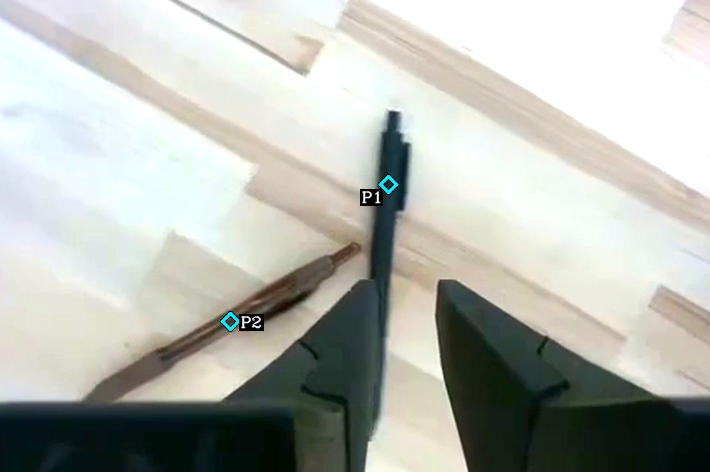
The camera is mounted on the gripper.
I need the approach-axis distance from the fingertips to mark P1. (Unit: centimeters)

10.6cm

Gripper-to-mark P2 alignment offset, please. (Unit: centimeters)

7.4cm left and 6.0cm down

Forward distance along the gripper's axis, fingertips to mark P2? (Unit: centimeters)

8.7cm

